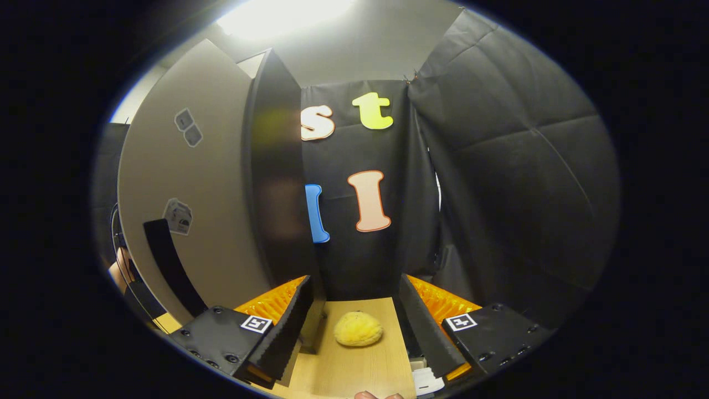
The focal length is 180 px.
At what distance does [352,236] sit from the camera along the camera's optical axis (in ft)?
2.562

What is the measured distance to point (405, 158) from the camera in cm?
79.0

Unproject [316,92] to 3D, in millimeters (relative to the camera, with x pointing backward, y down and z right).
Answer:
(-782, -697, -217)

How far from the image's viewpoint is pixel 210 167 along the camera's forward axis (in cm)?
19.6

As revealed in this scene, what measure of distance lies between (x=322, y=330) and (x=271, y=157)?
0.669 metres

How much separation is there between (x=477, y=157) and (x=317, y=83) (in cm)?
94.5

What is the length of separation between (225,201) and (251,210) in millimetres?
56

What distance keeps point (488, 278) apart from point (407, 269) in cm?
41.1

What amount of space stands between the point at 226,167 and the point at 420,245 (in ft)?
2.549

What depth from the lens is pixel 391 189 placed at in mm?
782

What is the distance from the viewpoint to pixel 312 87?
2.575 ft

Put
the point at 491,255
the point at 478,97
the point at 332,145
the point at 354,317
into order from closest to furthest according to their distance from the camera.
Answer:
the point at 478,97 → the point at 491,255 → the point at 354,317 → the point at 332,145

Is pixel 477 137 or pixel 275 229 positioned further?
pixel 477 137

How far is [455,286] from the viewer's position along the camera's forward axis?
0.585m

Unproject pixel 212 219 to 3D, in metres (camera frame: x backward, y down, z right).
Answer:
(-0.200, 0.027, -0.211)

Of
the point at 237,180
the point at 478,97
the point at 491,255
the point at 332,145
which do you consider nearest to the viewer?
the point at 237,180

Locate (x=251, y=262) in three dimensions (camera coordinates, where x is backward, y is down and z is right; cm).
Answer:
(-27.0, 12.2, -19.0)

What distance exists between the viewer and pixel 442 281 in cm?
64.9

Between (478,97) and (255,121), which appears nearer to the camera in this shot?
(255,121)

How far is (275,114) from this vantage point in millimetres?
356

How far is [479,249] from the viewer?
1.542 feet

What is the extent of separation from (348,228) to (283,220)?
41.9 centimetres
